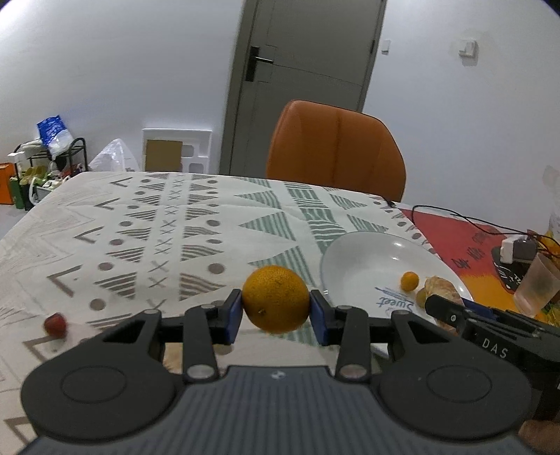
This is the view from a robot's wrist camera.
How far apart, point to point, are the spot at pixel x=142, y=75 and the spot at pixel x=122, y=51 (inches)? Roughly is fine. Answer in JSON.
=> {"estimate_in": 9}
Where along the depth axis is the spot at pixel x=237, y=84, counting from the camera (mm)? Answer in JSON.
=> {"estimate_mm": 1389}
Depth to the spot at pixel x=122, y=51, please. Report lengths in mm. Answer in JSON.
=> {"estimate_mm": 1107}
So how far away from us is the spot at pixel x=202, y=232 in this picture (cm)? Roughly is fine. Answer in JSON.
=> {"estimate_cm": 33}
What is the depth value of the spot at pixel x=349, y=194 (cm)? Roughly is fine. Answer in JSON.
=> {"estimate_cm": 53}
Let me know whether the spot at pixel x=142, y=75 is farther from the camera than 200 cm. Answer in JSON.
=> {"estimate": false}
